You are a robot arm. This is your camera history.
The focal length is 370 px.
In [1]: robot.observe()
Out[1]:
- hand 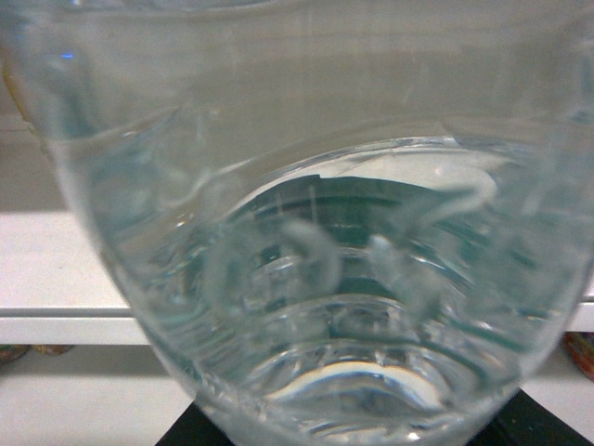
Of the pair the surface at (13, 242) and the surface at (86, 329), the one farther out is the surface at (13, 242).
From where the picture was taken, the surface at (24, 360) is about 608 millimetres away.
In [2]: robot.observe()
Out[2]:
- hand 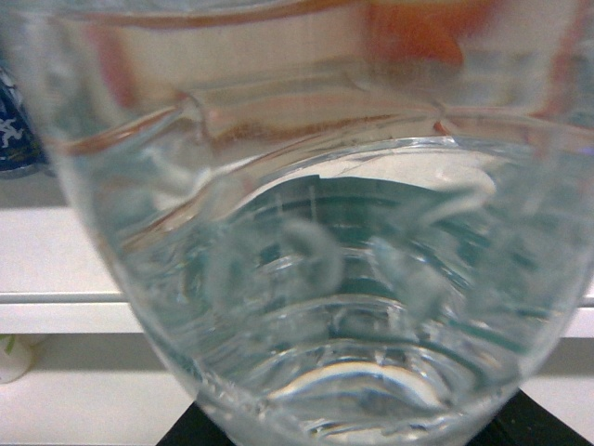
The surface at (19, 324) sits 310 millimetres from the camera.
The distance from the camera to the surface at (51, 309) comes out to 303 millimetres.
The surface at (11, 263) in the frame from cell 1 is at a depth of 351 millimetres.
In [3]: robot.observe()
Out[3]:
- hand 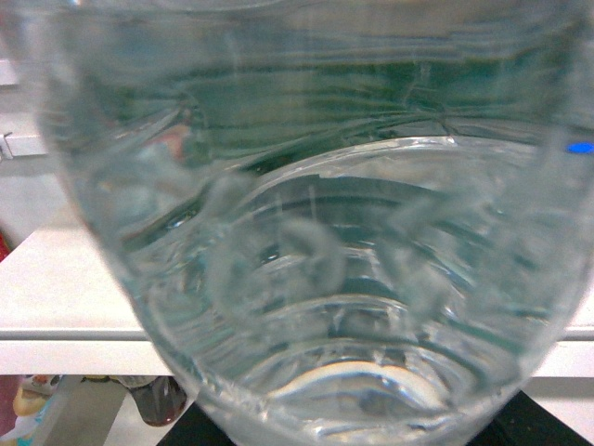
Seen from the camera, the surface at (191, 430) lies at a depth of 61 millimetres.
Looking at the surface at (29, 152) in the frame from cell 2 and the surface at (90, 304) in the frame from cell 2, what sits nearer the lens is the surface at (90, 304) in the frame from cell 2.
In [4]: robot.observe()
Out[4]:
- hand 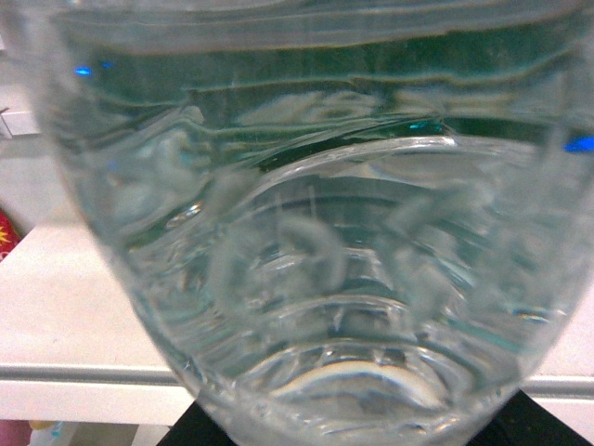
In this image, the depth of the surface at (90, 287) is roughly 275 millimetres.
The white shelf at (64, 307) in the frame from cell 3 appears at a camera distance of 299 millimetres.
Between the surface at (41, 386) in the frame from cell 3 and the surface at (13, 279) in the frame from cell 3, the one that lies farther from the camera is the surface at (41, 386) in the frame from cell 3.
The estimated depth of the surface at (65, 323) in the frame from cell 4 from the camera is 251 millimetres.
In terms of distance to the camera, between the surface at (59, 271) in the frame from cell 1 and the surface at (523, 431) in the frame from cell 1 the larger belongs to the surface at (59, 271) in the frame from cell 1.
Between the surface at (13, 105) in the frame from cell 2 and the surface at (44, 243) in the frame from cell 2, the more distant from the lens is the surface at (13, 105) in the frame from cell 2.
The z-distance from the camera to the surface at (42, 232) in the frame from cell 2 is 381 millimetres.
